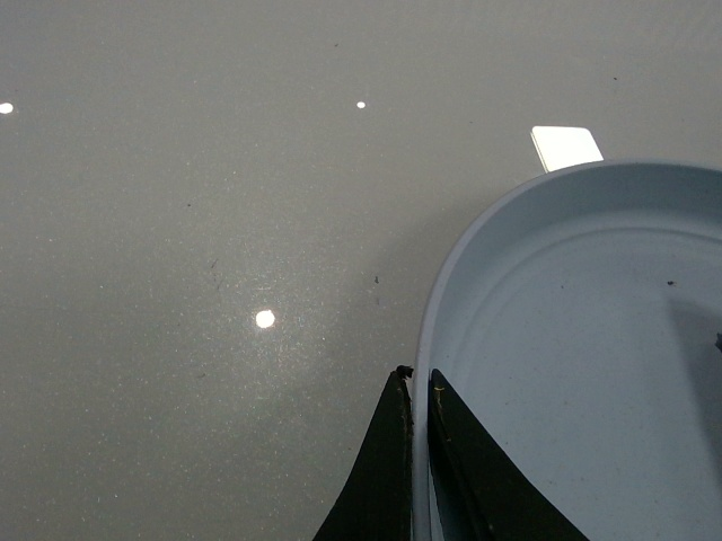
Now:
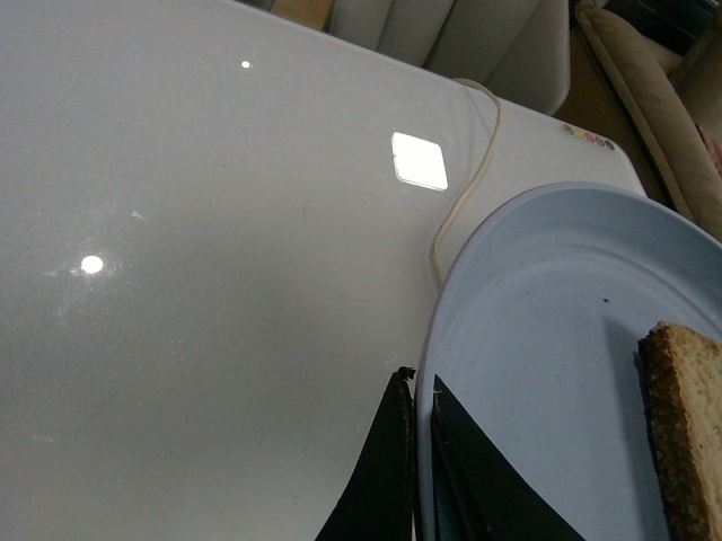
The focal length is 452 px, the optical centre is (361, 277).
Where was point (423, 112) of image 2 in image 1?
out of view
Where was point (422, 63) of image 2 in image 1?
out of view
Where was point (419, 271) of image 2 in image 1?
out of view
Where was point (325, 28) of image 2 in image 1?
out of view
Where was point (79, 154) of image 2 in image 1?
[387, 90]
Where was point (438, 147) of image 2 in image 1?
out of view
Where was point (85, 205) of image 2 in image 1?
[435, 171]
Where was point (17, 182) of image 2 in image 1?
[309, 149]
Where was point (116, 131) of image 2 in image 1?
[424, 48]
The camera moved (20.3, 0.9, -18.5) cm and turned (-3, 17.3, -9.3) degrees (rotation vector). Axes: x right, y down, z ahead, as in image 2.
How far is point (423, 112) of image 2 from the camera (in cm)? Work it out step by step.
In image 1: out of view, so can't triangulate
Depth by eye ≈ 61.5 cm
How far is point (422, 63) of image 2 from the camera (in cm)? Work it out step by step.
In image 1: out of view, so can't triangulate
Depth by eye ≈ 82.7 cm
